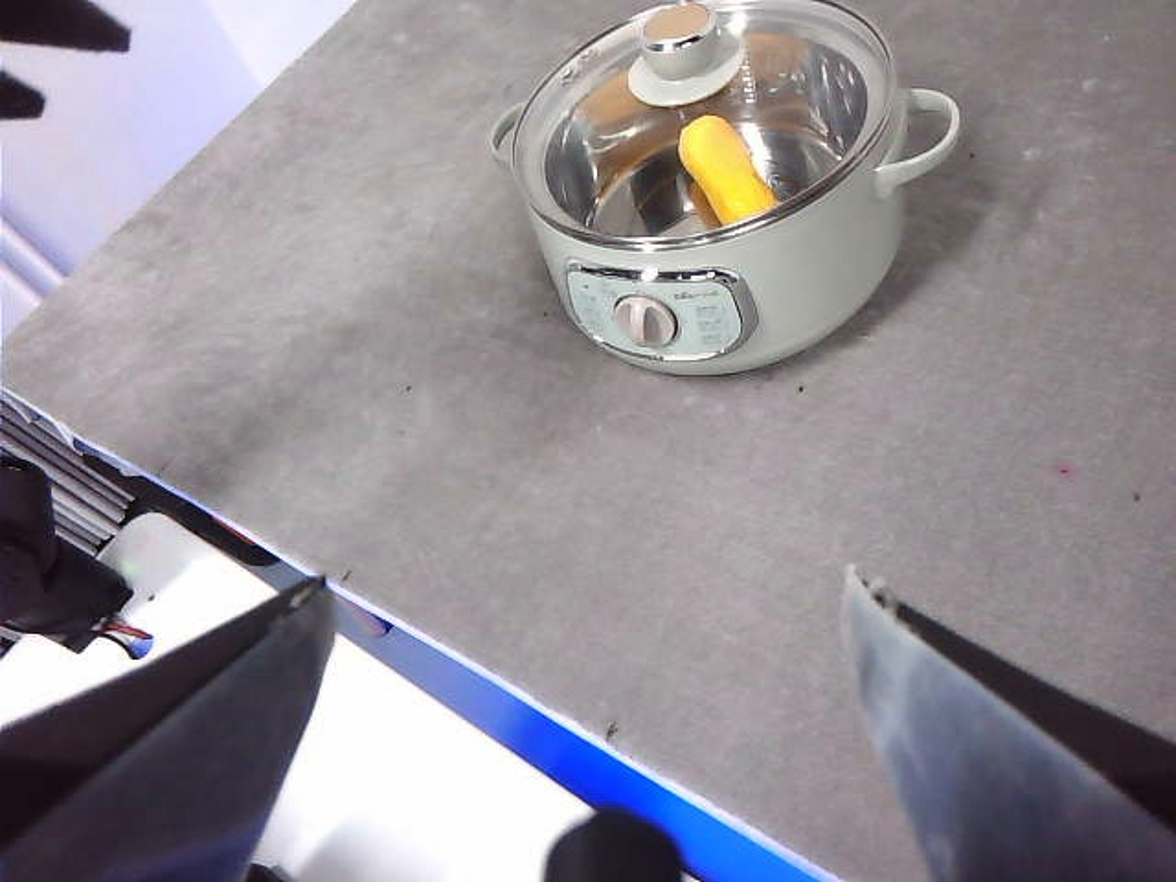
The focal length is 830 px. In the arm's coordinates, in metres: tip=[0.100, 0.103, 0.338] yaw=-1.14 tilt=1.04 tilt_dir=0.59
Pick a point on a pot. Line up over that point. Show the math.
Pot: at (735, 276)
Going straight down, the gripper lands: below the picture
Gap right in the picture: about 0.024 m
Gap up in the picture: about 0.293 m
Picture right, in the arm's axes = (cos(yaw), sin(yaw)) = (cos(-1.14), sin(-1.14)) = (0.418, -0.909)
Picture up, in the arm's axes = (-sin(yaw), cos(yaw)) = (0.909, 0.418)
Move = gap right * picture right + gap up * picture up = 0.024 * (0.418, -0.909) + 0.293 * (0.909, 0.418) = (0.276, 0.101) m
New position = tip + move = (0.100, 0.103) + (0.276, 0.101) = (0.376, 0.204) m
Length of the move = sqrt(0.276^2 + 0.101^2) = 0.294 m
Already lined up (within 0.02 m)? 0.294 >= 0.02, so no
